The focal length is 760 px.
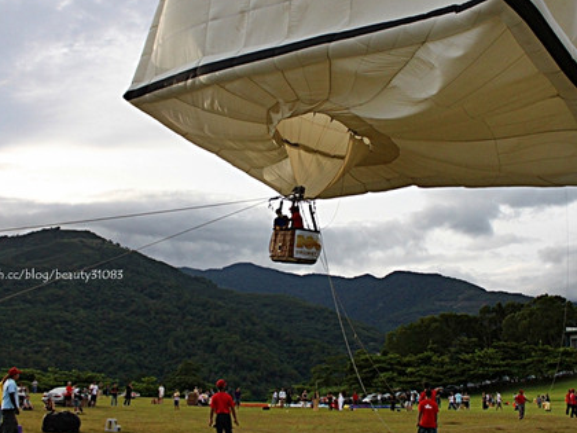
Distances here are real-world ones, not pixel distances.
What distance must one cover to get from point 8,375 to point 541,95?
674 centimetres

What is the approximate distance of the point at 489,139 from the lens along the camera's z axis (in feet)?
28.1

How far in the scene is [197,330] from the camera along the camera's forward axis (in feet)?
169

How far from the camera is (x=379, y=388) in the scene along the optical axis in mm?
37153

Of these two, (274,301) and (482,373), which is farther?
(274,301)

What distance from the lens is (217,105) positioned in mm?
8575

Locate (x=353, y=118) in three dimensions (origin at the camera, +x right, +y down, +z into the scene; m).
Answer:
(0.72, -1.08, 8.36)

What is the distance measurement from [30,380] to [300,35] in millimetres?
25579

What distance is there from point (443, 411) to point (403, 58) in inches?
743

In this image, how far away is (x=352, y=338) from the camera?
64047 millimetres

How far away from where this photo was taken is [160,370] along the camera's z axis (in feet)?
146

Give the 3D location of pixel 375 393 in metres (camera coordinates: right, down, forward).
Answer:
(4.24, 8.57, 37.02)

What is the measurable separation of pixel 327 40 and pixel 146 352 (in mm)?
41050

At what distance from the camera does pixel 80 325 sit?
152ft

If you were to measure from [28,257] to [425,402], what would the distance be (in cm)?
4344

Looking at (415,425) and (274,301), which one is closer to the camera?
(415,425)

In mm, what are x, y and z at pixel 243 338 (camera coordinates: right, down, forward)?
(-2975, 8192, 51587)

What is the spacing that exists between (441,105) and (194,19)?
307 centimetres

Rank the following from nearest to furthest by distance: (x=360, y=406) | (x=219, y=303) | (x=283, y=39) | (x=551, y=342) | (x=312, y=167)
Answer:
(x=283, y=39) < (x=312, y=167) < (x=360, y=406) < (x=551, y=342) < (x=219, y=303)

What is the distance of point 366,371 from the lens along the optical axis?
37.3 metres

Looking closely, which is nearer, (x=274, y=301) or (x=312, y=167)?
(x=312, y=167)

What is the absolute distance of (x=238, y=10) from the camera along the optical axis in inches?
316

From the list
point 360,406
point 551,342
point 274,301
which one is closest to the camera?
point 360,406
